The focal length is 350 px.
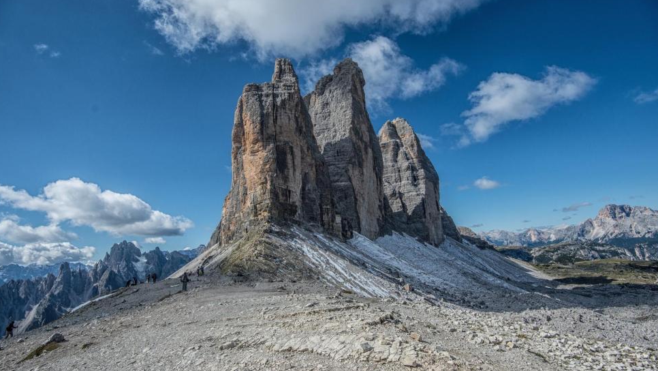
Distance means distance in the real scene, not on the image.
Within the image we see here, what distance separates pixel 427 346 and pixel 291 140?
176 feet

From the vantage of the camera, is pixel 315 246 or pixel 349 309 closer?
pixel 349 309

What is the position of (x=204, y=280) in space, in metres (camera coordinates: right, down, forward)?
(-12.22, 9.34, 34.18)

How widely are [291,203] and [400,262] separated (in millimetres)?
24637

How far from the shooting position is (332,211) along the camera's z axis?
70138mm

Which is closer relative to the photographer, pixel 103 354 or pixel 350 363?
pixel 350 363

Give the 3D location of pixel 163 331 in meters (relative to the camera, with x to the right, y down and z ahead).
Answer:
(-8.00, 7.04, 16.86)

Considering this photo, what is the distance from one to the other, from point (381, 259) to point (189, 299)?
46.8 meters

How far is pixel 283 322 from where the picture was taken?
1494 cm

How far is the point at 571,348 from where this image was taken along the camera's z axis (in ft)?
39.5

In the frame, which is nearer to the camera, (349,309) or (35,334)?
(349,309)

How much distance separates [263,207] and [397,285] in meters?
23.8

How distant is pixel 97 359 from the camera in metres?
13.9

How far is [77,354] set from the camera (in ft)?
49.5

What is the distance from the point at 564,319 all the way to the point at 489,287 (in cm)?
3981

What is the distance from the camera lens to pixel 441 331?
13490 millimetres

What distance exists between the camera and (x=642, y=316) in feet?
147

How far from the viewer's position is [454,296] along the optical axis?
47.5 meters

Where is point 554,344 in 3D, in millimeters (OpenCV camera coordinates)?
(8067, 5703, 12353)

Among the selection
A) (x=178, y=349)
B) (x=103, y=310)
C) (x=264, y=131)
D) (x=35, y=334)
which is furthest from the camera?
(x=264, y=131)

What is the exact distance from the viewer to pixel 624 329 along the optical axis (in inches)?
1209

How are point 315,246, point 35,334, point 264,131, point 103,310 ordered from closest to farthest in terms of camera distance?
point 35,334
point 103,310
point 315,246
point 264,131

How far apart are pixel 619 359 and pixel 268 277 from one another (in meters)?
27.6
